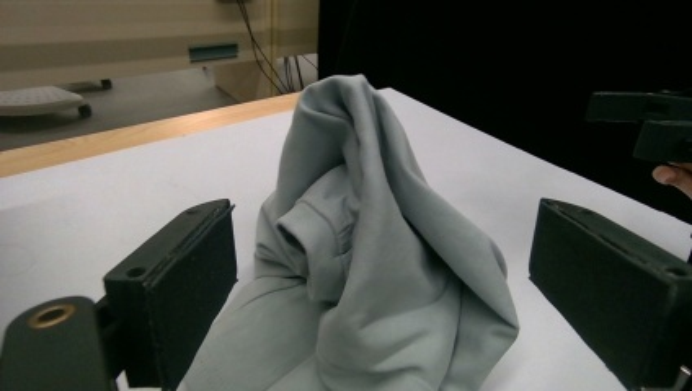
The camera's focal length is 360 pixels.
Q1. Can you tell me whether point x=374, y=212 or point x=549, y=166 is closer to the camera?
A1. Comparing point x=374, y=212 with point x=549, y=166, the nearer to the camera is point x=374, y=212.

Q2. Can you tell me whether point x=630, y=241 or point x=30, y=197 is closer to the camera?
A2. Comparing point x=630, y=241 with point x=30, y=197, the nearer to the camera is point x=630, y=241.

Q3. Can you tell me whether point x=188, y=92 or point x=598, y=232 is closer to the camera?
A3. Comparing point x=188, y=92 with point x=598, y=232, the nearer to the camera is point x=598, y=232.

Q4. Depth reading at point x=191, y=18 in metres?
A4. Point x=191, y=18 has a depth from the camera of 1.329 metres.

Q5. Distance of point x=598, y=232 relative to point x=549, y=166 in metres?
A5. From point x=549, y=166 to point x=598, y=232 it is 0.485 metres.

